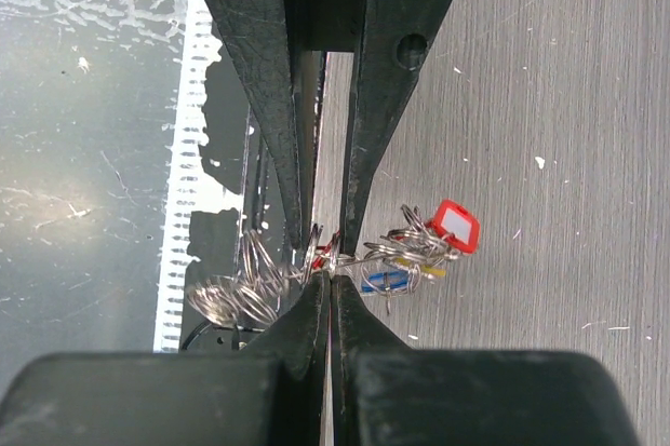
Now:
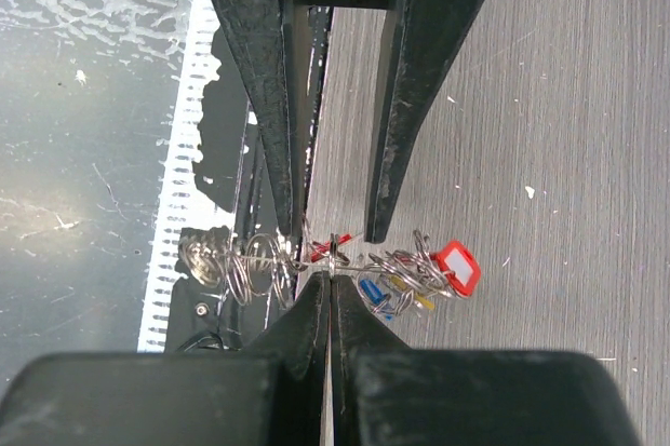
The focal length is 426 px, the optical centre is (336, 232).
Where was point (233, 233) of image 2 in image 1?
[243, 215]
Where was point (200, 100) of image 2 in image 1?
[203, 83]
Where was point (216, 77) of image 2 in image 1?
[218, 58]
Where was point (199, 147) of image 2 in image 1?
[204, 130]
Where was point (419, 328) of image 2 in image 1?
[431, 303]
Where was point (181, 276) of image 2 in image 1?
[193, 260]
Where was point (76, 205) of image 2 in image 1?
[87, 193]
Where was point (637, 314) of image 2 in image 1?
[651, 283]
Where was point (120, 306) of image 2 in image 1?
[136, 290]
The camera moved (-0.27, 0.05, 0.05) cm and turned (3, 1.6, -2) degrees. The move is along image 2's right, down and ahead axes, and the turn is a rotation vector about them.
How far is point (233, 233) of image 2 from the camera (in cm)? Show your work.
Match in image 1: (243, 215)
Lens distortion: small
Without the rotation = (243, 215) rotated by (-3, -1.6, 2) degrees = (231, 234)
Parallax in x = 231 - 233 = -2 px, too small to triangulate
Estimated depth ≈ 37.2 cm
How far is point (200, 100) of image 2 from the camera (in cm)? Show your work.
Match in image 1: (203, 83)
Lens distortion: small
Without the rotation = (203, 83) rotated by (-3, -1.6, 2) degrees = (197, 102)
Parallax in x = 197 - 200 = -3 px, too small to triangulate
Estimated depth ≈ 38.4 cm
